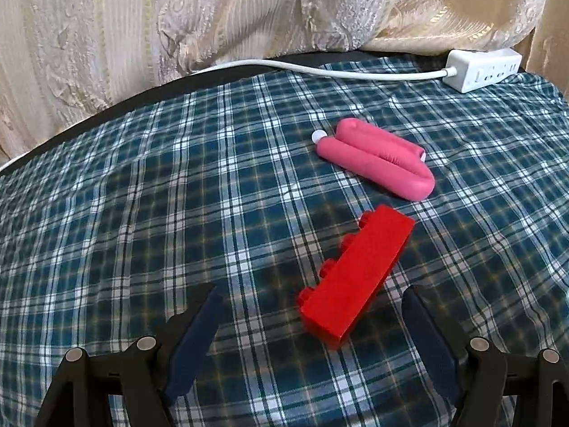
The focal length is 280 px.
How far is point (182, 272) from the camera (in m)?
0.140
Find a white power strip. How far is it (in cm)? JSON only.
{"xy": [484, 75], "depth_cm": 25.6}
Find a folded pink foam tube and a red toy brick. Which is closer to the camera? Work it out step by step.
Folded pink foam tube: at (378, 165), depth ≈ 16.3 cm
Red toy brick: at (357, 275), depth ≈ 10.6 cm
Comparison: 10.6 < 16.3
Closer to the camera: red toy brick
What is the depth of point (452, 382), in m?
0.062
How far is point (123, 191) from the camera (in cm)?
17.9
